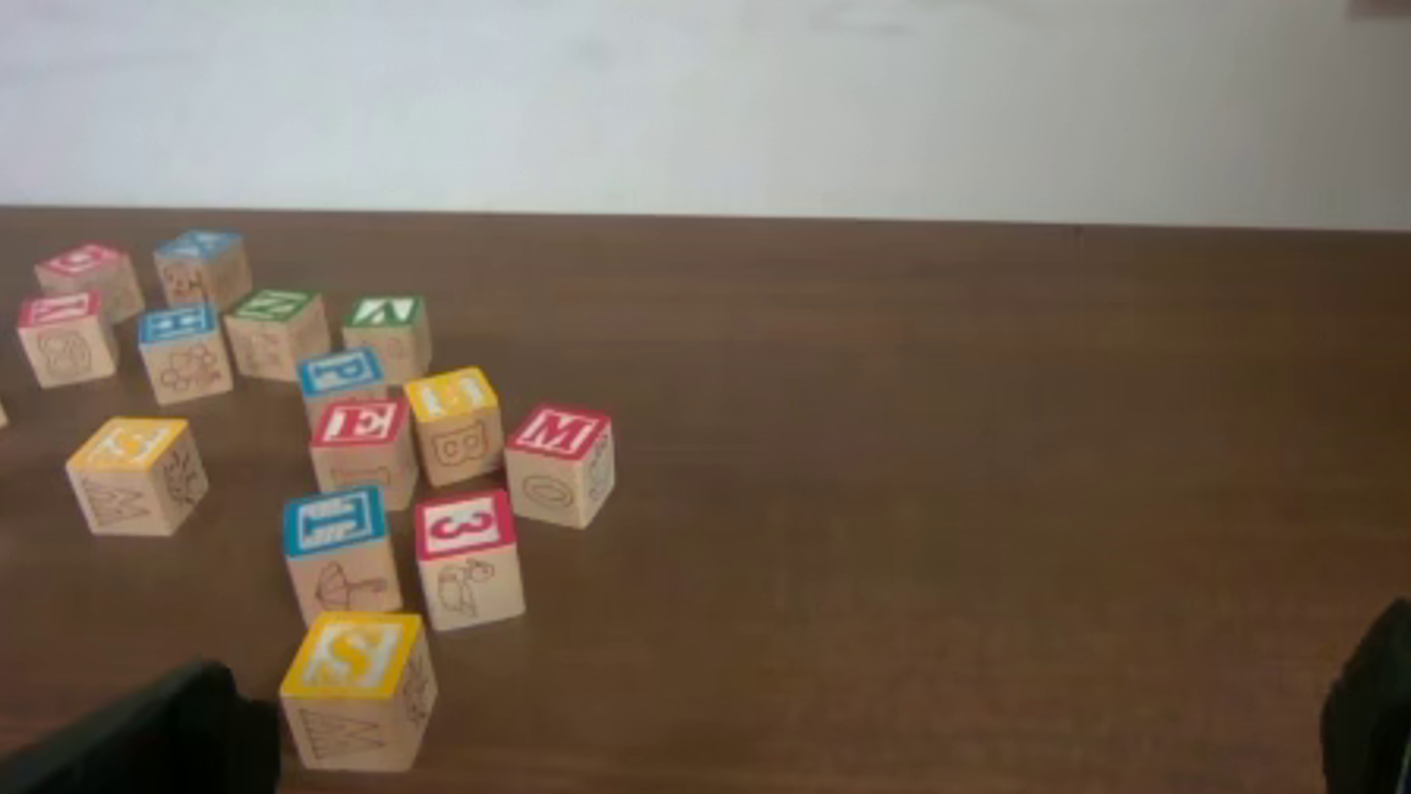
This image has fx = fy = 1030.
**Question:** What width must the gripper clear to close on the wooden block seen at x=360, y=688? Tell me briefly.
**Answer:** Somewhere near 1.7 inches.

**Question:** Say the depth of the wooden block seen at x=360, y=688. Tell me briefly.
**Answer:** Around 10.7 inches.

